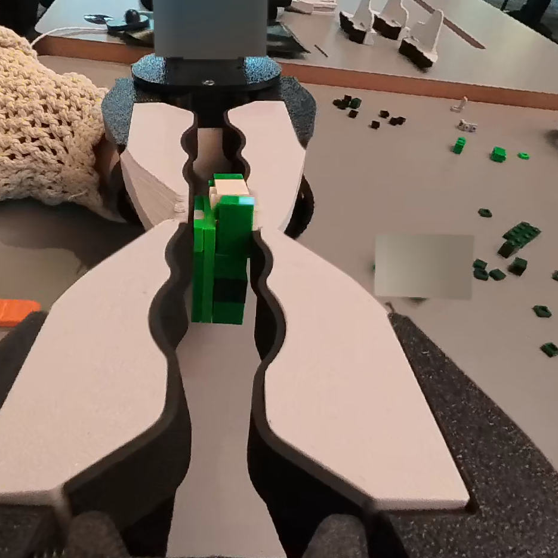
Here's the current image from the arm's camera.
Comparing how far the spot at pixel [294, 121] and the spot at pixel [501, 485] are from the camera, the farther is the spot at pixel [294, 121].
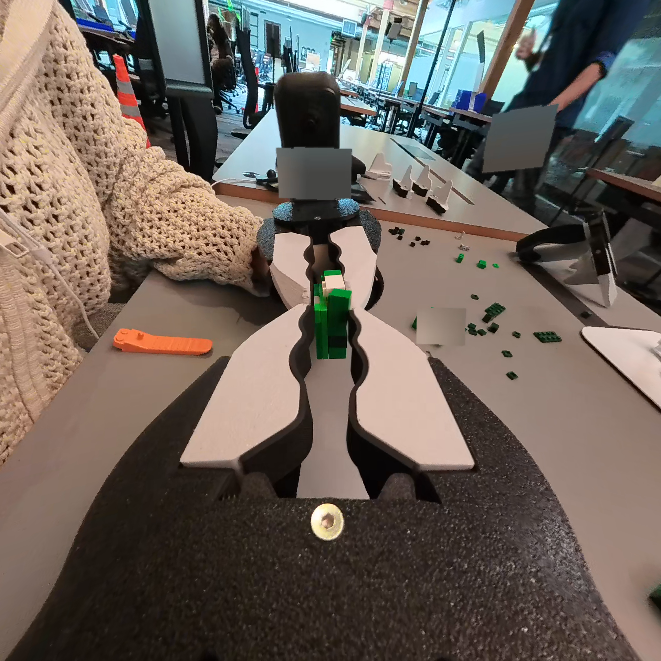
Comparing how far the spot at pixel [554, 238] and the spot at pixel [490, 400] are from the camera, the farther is the spot at pixel [554, 238].
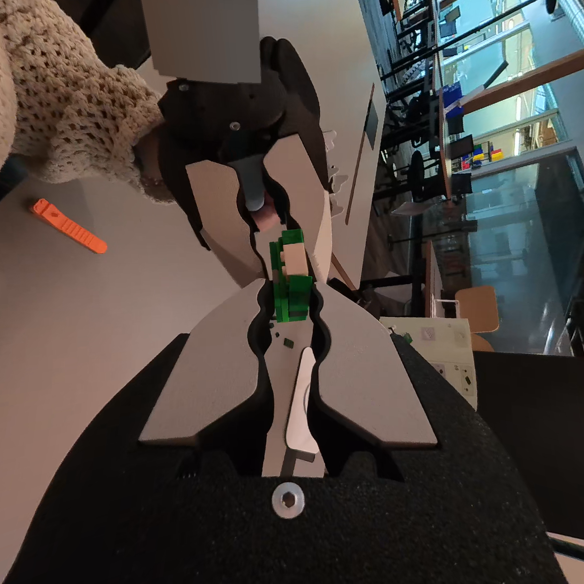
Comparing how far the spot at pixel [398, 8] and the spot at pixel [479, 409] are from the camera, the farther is the spot at pixel [398, 8].
